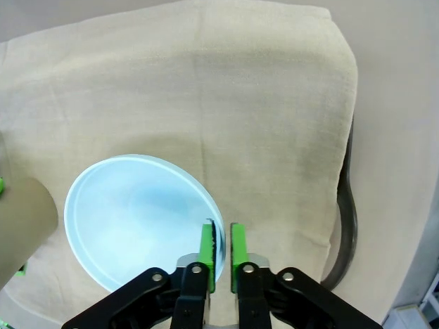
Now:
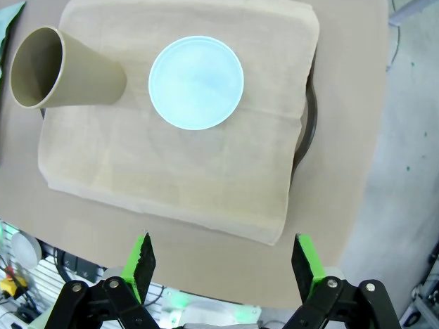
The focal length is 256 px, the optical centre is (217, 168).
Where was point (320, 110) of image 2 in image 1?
[357, 207]
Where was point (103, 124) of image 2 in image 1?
[52, 260]
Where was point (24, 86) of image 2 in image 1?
out of view
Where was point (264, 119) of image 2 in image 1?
[270, 243]
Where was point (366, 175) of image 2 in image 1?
[413, 264]
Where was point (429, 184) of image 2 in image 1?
out of view
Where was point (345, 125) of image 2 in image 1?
[392, 217]
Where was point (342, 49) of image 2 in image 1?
[390, 93]
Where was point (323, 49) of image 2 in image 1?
[361, 100]
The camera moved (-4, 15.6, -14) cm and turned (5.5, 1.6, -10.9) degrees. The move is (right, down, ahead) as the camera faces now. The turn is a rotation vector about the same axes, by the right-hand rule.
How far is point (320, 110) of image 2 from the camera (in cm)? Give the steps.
Match in image 1: (357, 207)
Lens distortion: too large to triangulate
Depth by eye ~ 33.4 cm
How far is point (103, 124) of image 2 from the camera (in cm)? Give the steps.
Match in image 1: (52, 260)
Lens distortion: too large to triangulate
Depth by eye ~ 36.2 cm
